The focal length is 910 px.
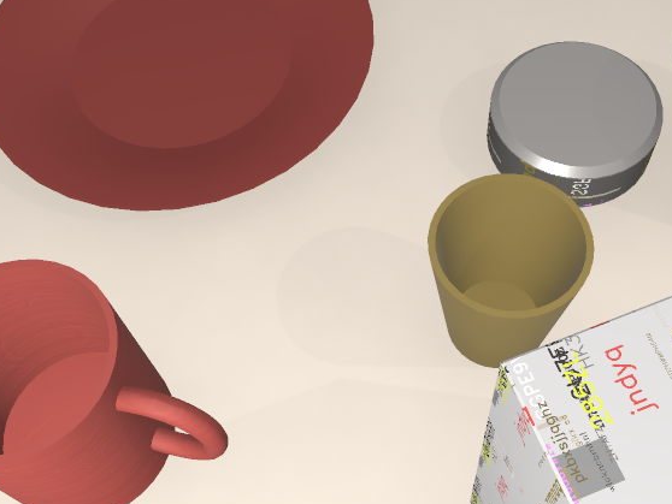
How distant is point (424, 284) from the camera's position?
0.443 metres

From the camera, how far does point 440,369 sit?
16.61 inches

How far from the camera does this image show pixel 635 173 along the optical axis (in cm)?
44.2

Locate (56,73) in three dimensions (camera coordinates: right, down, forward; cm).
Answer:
(-15.7, -10.0, 51.6)

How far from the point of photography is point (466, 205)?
383mm

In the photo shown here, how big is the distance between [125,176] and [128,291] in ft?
0.202

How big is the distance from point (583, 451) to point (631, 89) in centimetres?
26.4

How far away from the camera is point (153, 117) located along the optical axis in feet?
1.638

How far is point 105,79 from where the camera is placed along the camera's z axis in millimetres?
514

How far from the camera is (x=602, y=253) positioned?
44.4 cm

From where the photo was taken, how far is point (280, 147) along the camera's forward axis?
1.546 ft

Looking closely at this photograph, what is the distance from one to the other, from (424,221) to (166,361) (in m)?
0.144

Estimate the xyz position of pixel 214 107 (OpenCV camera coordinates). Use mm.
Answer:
(-66, -79, 499)

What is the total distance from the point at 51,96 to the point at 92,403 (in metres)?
0.236

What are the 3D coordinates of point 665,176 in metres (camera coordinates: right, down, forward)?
(0.169, -0.039, 0.462)

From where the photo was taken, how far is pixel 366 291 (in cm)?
44.4
